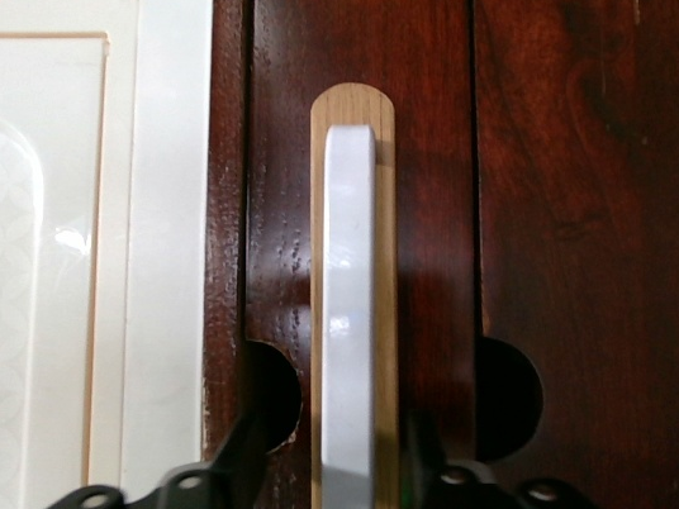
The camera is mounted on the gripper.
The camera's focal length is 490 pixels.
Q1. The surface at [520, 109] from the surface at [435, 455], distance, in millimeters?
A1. 119 millimeters or so.

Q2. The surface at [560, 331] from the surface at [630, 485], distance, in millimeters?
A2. 56 millimeters or so.

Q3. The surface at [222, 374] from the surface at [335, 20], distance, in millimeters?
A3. 133 millimeters or so.

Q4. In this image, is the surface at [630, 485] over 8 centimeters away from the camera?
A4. Yep

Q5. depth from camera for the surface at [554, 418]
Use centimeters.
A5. 16.1 centimeters from the camera.

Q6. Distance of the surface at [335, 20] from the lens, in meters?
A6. Maybe 0.179 meters.

